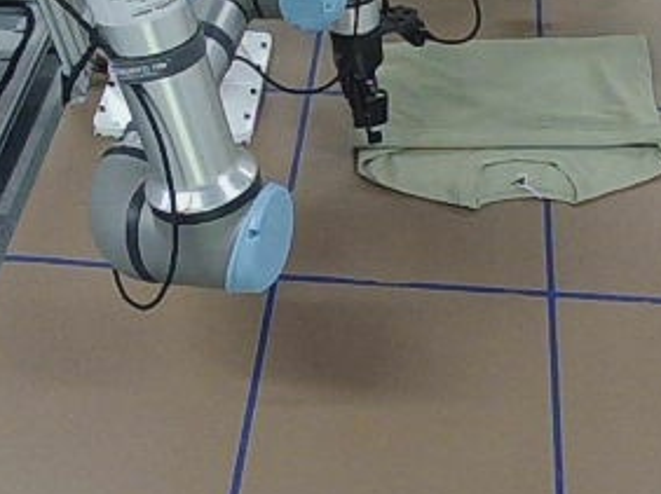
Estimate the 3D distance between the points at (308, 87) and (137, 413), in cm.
64.9
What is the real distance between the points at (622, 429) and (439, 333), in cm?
27.2
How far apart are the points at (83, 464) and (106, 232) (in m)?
0.338
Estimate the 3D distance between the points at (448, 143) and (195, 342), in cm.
52.1
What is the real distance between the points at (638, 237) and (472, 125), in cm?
33.2
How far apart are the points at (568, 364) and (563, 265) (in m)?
0.170
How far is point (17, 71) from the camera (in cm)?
258.7
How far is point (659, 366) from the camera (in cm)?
117.1
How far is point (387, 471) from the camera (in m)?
1.080
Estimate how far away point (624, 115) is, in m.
1.420
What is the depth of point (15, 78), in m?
2.566
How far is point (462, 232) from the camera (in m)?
1.301
